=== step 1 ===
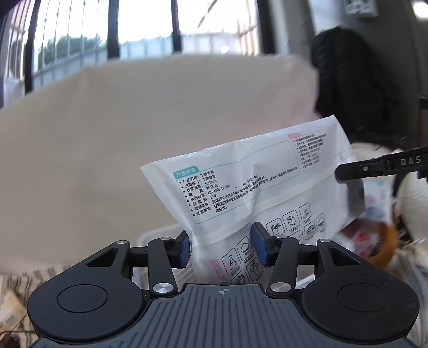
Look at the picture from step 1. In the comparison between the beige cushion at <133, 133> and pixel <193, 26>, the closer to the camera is the beige cushion at <133, 133>.
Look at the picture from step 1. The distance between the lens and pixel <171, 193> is 12.2 cm.
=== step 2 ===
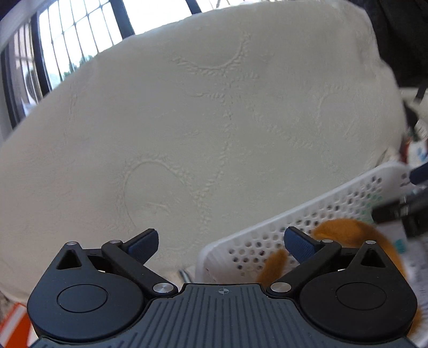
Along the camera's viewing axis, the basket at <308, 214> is 23.7 cm out.
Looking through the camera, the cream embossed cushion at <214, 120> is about 32.8 cm away.
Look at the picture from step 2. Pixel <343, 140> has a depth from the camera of 33.2 cm.
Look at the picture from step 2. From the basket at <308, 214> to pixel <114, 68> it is 42.9 cm.
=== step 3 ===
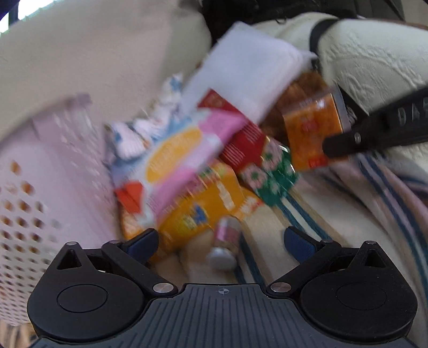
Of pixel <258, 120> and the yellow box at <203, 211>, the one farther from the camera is pixel <258, 120>.
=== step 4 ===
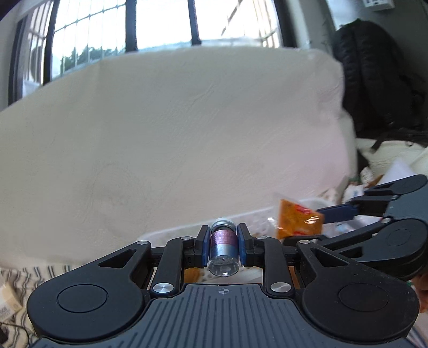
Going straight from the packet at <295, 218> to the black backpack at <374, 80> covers 56.5 cm.
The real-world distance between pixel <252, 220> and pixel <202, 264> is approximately 22.2 cm.
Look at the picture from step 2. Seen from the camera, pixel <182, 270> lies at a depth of 38.4 cm.
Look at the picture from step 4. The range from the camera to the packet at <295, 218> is 19.2 cm.
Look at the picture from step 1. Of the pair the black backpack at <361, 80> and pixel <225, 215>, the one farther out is the black backpack at <361, 80>.
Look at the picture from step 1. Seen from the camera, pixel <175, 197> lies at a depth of 12.2 cm.
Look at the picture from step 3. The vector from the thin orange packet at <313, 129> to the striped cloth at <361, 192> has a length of 7.0 cm.
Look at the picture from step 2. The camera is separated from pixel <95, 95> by 31.5 cm.
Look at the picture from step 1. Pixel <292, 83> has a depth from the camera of 52.1 cm.
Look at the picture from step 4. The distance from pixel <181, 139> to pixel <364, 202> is 35.0 cm.
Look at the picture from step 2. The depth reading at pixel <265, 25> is 29.5 cm.
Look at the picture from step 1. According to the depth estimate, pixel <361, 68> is 48.8 cm from the camera.
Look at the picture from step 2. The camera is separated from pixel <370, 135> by 33.0 cm.
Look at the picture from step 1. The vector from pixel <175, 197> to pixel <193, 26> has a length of 139.4 cm.
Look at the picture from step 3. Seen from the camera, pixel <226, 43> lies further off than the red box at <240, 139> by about 4.1 cm.
